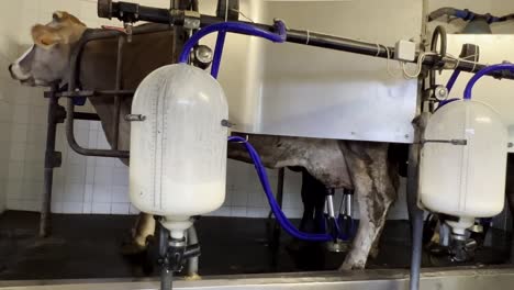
the brown and white cow at 272,151 or the vertical metal post at 49,163 larger: The brown and white cow
the brown and white cow at 272,151 distance from lens: 3.70 m
